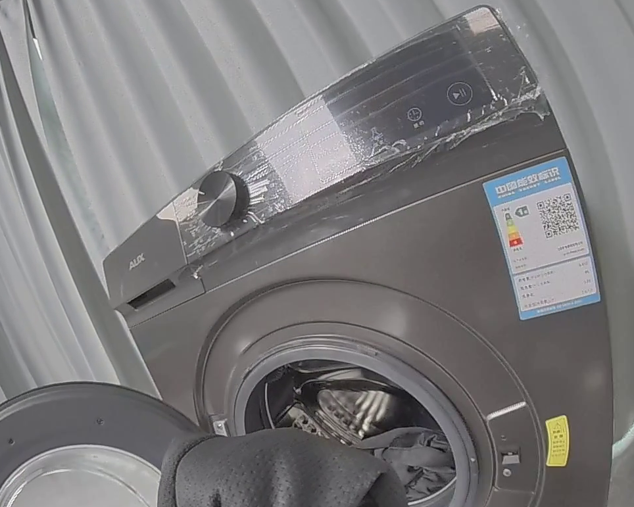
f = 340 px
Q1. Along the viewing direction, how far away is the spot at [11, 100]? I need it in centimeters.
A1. 120.3 cm.

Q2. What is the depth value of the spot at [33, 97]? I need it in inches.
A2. 47.3 in.

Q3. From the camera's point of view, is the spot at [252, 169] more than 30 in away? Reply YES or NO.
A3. NO.

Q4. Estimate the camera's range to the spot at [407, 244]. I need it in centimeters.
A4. 29.0 cm.

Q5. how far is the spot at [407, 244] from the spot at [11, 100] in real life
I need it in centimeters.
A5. 188.8 cm.

